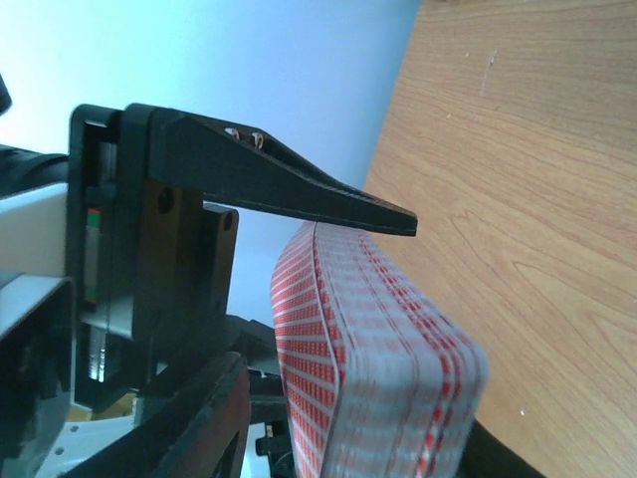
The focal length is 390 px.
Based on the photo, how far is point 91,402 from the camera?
126 millimetres

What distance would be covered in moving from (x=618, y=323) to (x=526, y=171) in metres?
0.12

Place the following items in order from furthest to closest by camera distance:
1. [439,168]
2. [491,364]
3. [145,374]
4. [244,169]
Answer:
[439,168]
[491,364]
[145,374]
[244,169]

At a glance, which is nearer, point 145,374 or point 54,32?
point 145,374

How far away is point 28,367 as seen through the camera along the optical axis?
8.6cm

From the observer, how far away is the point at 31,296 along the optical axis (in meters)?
0.09

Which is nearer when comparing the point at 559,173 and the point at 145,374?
the point at 145,374

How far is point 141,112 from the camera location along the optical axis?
10.2 centimetres

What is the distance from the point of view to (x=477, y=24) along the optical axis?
1.132ft

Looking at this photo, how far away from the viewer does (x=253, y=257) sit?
60.0cm

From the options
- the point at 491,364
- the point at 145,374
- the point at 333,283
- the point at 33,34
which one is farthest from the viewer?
the point at 33,34

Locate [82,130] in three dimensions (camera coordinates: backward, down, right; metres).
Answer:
(-0.108, -0.030, -0.066)

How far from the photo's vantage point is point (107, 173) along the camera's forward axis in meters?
0.11

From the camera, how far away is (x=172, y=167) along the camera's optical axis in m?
0.10

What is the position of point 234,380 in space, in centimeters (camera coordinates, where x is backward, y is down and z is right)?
(-7.9, 2.9, -1.7)

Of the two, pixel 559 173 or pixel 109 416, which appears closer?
pixel 559 173

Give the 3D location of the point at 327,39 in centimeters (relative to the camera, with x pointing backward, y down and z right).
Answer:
(-47.9, -24.6, 1.1)

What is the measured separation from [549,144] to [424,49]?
0.22 metres

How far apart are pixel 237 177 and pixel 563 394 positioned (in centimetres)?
24.3

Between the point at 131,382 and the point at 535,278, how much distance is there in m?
0.25

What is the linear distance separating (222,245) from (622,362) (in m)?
0.22

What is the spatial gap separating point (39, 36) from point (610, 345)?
22.29 inches

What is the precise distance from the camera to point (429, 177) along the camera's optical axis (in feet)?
1.29
